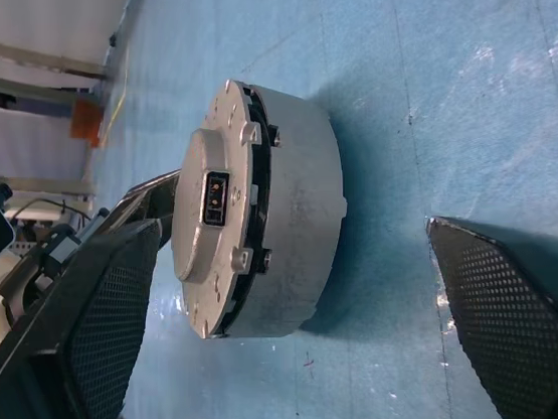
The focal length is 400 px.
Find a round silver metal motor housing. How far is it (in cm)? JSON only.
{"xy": [259, 208], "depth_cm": 11.7}
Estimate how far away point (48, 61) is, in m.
0.868
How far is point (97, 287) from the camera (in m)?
0.068
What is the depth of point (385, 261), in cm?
12.2
